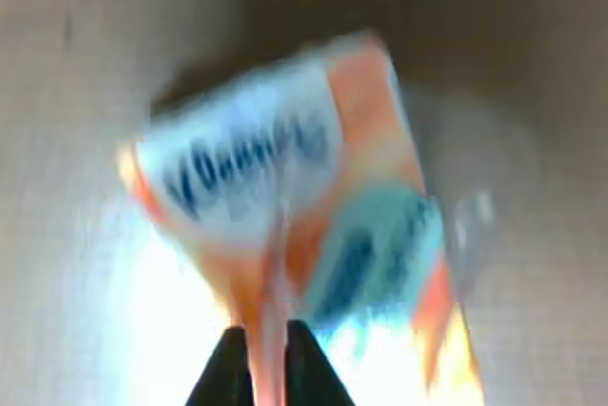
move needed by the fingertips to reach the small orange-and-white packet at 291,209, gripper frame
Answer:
right by 7 millimeters, up by 24 millimeters, forward by 16 millimeters
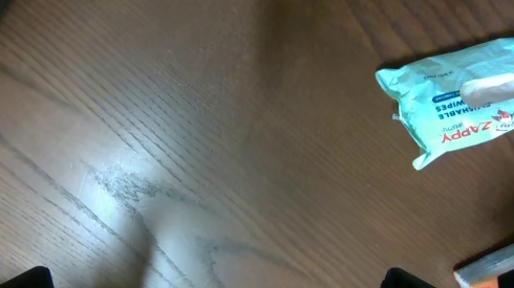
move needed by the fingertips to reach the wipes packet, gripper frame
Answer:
right by 181 millimeters, up by 14 millimeters, forward by 167 millimeters
